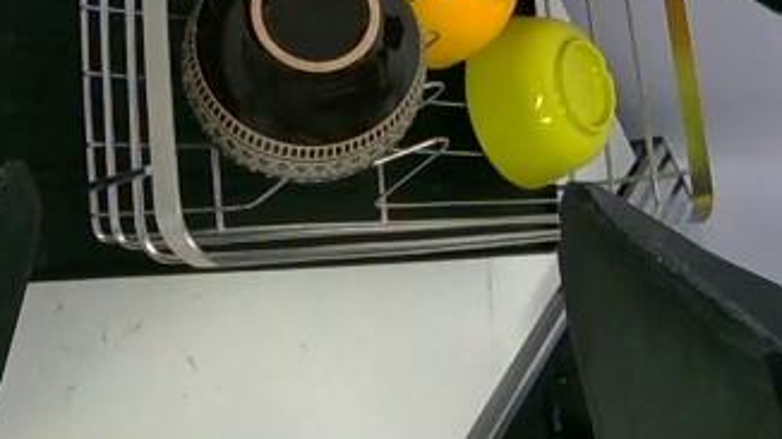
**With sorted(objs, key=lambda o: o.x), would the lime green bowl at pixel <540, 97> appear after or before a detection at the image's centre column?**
after

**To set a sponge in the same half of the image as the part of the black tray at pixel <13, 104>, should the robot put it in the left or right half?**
left

